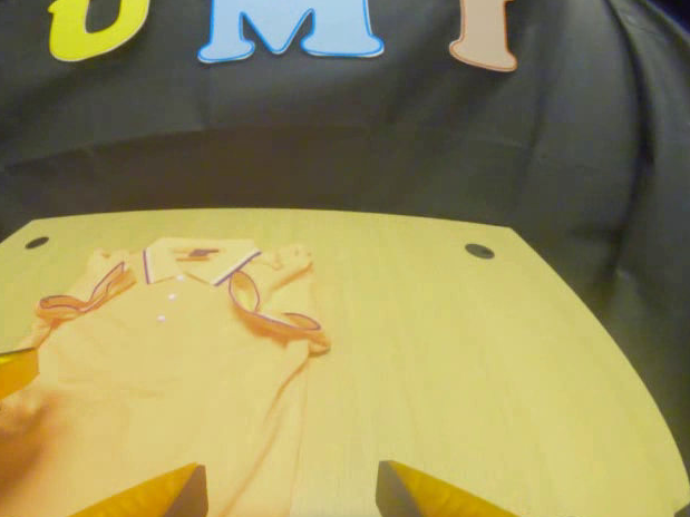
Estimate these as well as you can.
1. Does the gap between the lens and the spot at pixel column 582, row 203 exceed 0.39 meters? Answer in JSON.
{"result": true}
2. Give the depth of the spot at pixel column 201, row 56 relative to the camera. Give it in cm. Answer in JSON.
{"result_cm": 53.1}
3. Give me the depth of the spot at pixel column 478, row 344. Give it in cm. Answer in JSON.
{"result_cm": 37.1}
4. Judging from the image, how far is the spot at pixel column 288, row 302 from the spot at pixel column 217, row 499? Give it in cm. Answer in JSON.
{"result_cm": 26.0}
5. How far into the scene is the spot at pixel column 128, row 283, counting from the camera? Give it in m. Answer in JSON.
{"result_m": 0.412}
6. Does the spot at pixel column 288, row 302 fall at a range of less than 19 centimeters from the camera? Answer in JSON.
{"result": false}
